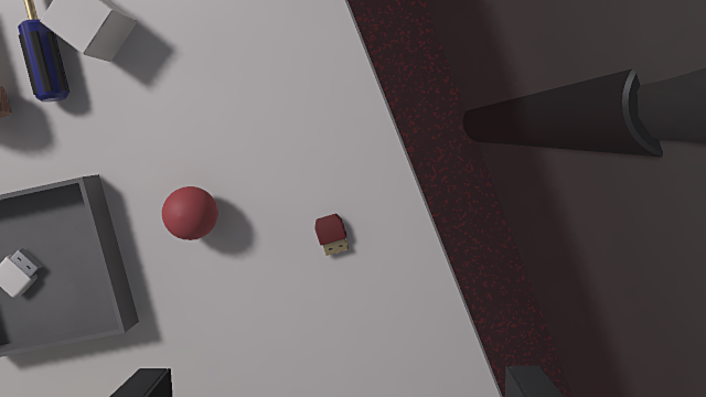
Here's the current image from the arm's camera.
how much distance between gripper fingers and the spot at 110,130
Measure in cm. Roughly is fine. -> Estimated at 36 centimetres.
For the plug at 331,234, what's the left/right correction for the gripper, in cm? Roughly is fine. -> Best guess: 2 centimetres to the left.
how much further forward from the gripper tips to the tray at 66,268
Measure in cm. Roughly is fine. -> The tray at 66,268 is 28 centimetres ahead.
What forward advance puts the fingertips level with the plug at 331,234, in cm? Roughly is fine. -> It's 27 centimetres.
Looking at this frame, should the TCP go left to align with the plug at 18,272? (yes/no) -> yes
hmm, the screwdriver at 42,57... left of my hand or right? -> Should be left.
